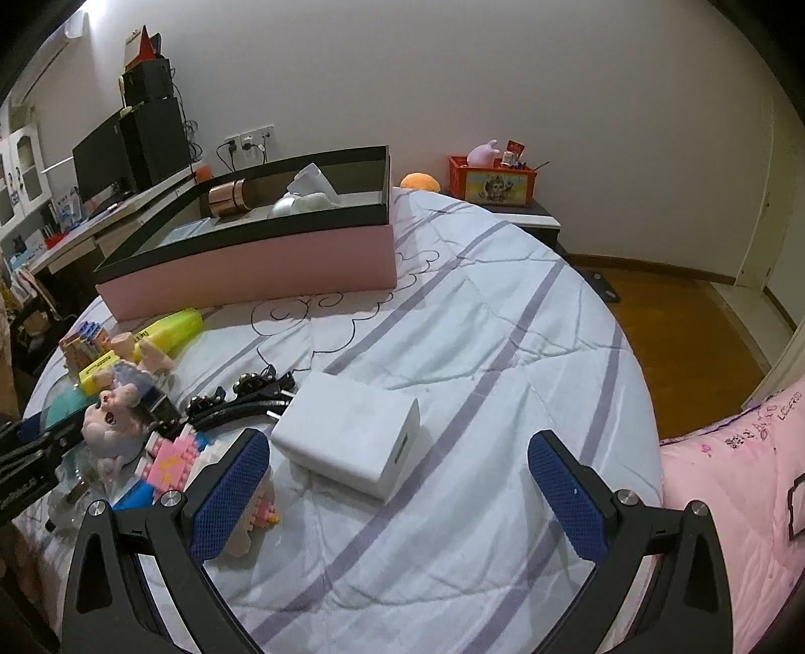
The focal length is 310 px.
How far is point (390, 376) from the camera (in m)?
0.15
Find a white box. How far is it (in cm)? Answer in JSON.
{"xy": [347, 443], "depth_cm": 10.6}
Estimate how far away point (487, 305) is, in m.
0.18
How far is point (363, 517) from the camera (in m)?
0.10
